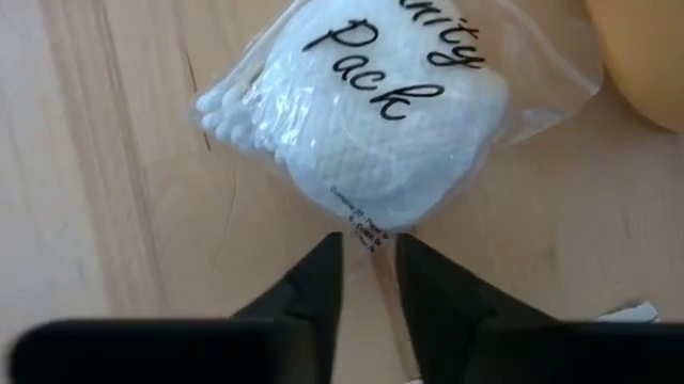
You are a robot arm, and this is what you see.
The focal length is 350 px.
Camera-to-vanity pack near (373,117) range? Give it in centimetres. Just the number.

9.0

